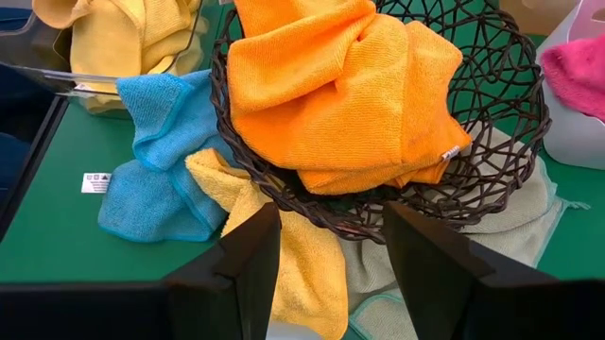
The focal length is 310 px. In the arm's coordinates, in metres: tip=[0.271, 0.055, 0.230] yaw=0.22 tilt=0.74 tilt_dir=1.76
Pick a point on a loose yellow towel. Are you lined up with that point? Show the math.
Loose yellow towel: pixel (302, 274)
Where the gripper would land if lowered straight down: (307, 266)
Gap right in the image ~ -0.006 m
Gap up in the image ~ -0.007 m
Image right, in the arm's axes = (cos(yaw), sin(yaw)) = (cos(0.22), sin(0.22)) = (0.976, 0.218)
Image up, in the arm's axes = (-sin(yaw), cos(yaw)) = (-0.218, 0.976)
Move = gap right * image right + gap up * image up = -0.006 * (0.976, 0.218) + (-0.007) * (-0.218, 0.976) = (-0.004, -0.008) m
Goal = tip + move = (0.271, 0.055) + (-0.004, -0.008) = (0.267, 0.047) m
Distance to move = sqrt((-0.004)**2 + (-0.008)**2) = 0.009 m
Lined up (within 0.02 m)? 0.009 < 0.02, so yes
